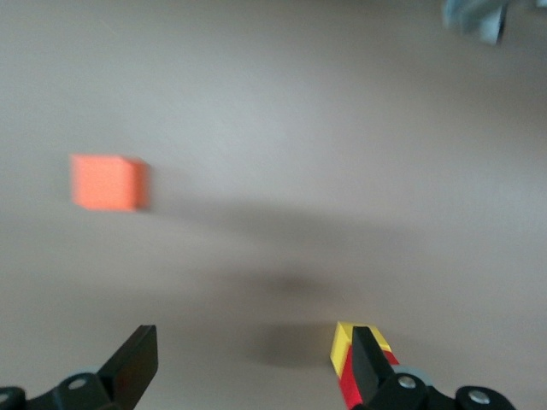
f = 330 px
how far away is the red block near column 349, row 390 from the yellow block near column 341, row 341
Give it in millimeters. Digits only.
66

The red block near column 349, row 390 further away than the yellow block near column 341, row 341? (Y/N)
N

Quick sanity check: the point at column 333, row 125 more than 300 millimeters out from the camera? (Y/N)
Y

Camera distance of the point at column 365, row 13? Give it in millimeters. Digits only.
361

